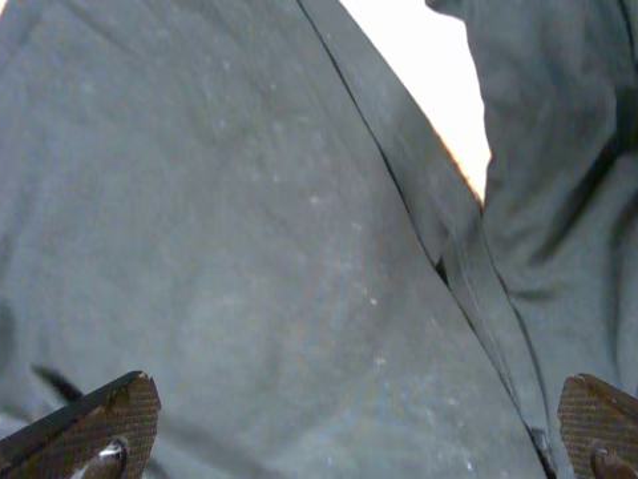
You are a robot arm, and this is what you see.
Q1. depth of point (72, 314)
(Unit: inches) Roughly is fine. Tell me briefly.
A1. Point (72, 314) lies at roughly 14 in from the camera.

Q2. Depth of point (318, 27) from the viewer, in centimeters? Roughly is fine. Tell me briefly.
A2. Point (318, 27) has a depth from the camera of 21 cm.

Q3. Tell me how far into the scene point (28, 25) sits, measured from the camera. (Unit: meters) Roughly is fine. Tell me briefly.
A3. Relative to the camera, point (28, 25) sits at a depth of 0.27 m.

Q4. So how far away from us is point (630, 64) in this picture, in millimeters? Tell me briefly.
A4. The distance between the lens and point (630, 64) is 168 mm.

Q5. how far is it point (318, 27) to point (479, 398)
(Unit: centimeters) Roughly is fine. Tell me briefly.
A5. The estimated distance from point (479, 398) to point (318, 27) is 24 cm.

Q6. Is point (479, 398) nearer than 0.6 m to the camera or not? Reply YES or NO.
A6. YES

